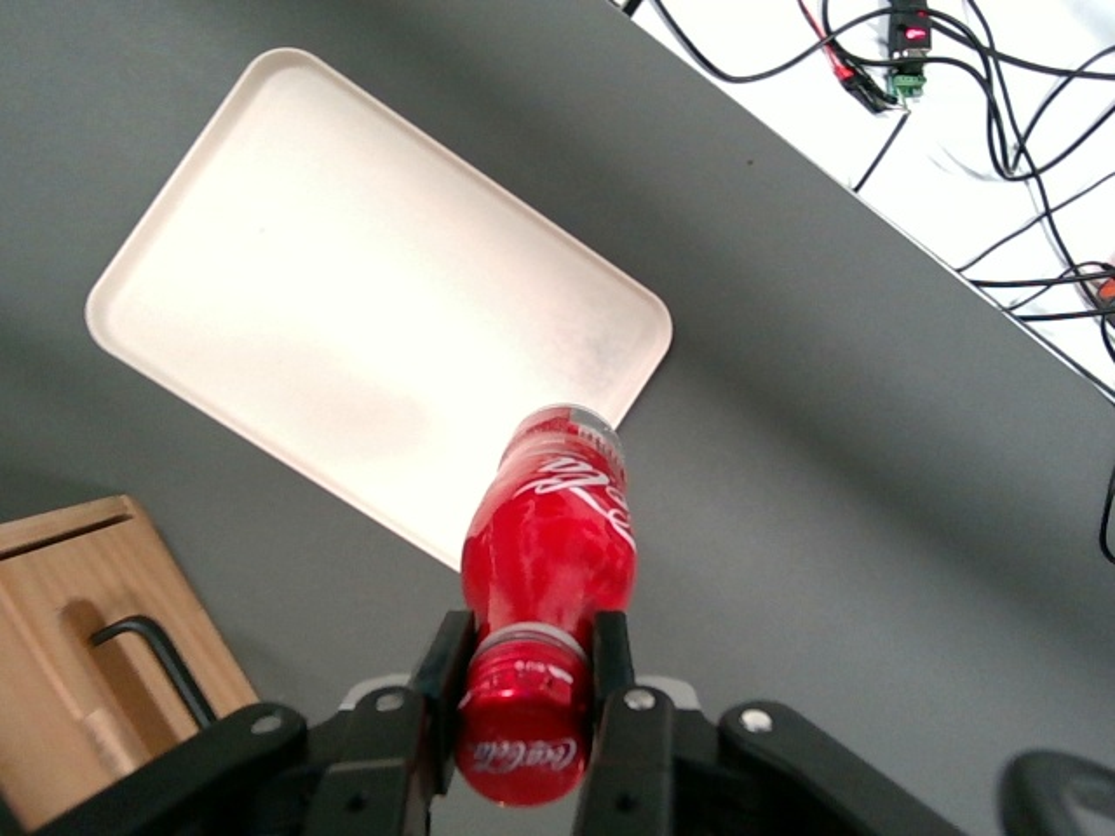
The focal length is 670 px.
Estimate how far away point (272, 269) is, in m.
0.511
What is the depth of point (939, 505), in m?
0.589
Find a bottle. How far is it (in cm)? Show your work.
Position in the image: (547, 561)
Endpoints: (468, 603), (624, 608)
Apparent size = sqrt((624 - 468)^2 + (608 - 603)^2) = 156 px
True size: about 3.8 cm
Distance = focal length * true size / apparent size = 670 * 3.8 / 156 = 16.3 cm
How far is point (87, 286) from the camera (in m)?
0.497
